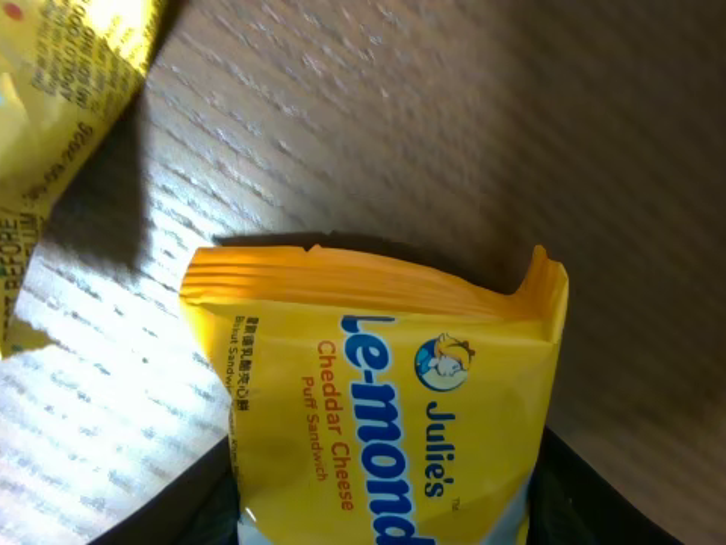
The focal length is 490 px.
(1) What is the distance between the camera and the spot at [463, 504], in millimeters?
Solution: 73mm
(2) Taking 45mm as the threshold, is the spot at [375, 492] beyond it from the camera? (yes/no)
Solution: Yes
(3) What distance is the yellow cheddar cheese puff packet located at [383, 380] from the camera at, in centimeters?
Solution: 6.9cm
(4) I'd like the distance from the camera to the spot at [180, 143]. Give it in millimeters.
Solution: 84mm
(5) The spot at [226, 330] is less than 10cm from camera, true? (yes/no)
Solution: Yes
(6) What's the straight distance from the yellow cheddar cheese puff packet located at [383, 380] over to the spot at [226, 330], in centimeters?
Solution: 2.5cm
